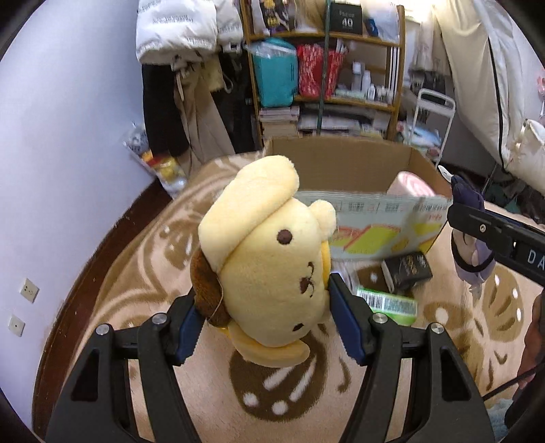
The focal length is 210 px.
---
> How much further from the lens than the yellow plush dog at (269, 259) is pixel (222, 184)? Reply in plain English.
About 345 mm further away.
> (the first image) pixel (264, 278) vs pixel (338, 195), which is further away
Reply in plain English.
Pixel (338, 195).
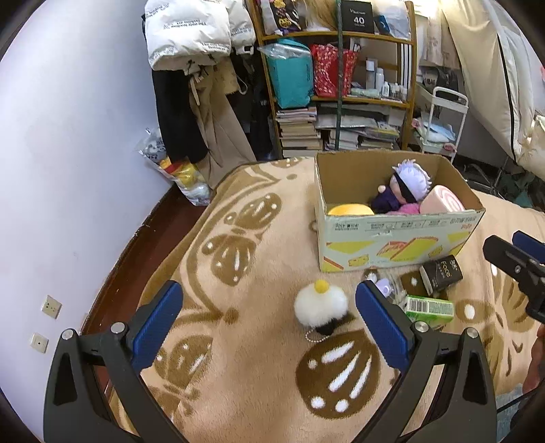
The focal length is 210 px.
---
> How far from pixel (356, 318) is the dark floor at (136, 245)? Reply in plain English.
Around 1080 mm, point to point.
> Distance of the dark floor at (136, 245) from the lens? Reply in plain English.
I'd say 945 mm.
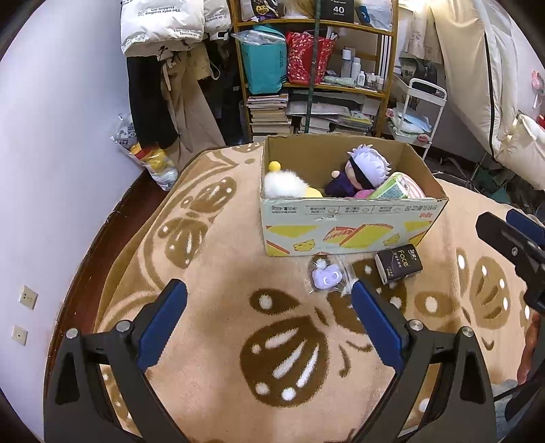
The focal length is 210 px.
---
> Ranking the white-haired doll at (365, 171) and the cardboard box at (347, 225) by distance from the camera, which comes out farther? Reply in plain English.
The white-haired doll, I'd say.
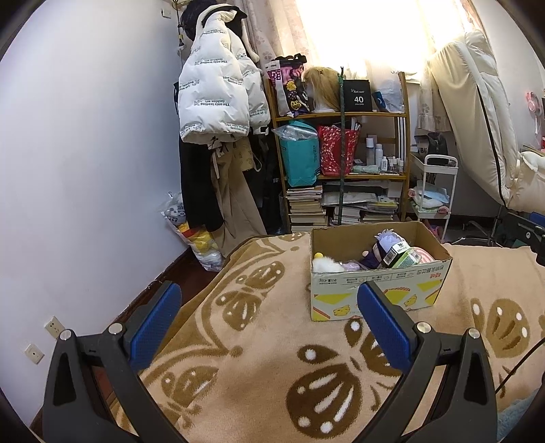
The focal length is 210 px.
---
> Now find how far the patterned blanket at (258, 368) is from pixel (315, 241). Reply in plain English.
About 263 mm.
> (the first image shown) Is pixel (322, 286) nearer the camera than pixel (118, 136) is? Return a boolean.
True
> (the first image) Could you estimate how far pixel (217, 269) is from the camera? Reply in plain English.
I'd estimate 88 mm.
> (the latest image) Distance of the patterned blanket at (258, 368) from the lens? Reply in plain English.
It's about 266 mm away.
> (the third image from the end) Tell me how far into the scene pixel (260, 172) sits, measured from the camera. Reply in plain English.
The camera is 504 mm from pixel (260, 172).
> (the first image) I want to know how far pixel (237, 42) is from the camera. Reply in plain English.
Its depth is about 622 mm.
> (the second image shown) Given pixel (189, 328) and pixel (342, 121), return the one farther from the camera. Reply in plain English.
Pixel (342, 121), by depth.
